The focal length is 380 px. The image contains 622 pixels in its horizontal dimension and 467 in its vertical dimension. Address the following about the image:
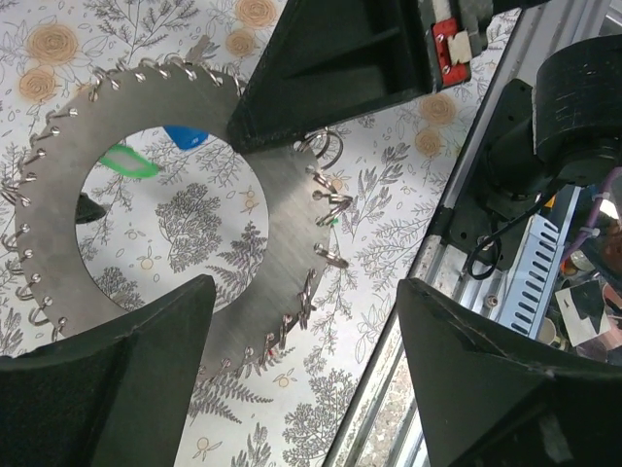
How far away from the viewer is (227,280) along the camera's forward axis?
309 millimetres

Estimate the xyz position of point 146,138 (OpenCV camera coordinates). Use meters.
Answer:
(-0.143, -0.085, 0.321)

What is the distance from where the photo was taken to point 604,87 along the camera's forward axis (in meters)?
0.241

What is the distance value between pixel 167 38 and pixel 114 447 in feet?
1.187

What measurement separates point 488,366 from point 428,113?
1.134ft

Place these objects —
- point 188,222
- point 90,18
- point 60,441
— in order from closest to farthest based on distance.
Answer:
point 60,441 < point 188,222 < point 90,18

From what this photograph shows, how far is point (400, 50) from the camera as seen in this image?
135 millimetres

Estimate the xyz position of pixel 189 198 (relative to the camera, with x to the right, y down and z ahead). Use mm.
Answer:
(-104, -33, 317)

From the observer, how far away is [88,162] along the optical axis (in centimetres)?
15.9

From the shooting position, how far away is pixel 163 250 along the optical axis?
30.5 centimetres

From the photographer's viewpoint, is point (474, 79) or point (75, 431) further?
point (474, 79)

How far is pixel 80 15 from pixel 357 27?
0.318 meters

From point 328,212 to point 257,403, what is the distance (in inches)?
7.73

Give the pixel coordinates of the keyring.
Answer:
[287, 209]

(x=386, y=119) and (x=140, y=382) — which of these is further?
(x=386, y=119)

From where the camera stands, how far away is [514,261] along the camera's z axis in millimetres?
360

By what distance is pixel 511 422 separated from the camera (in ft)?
0.220

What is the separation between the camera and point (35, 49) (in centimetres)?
32.0
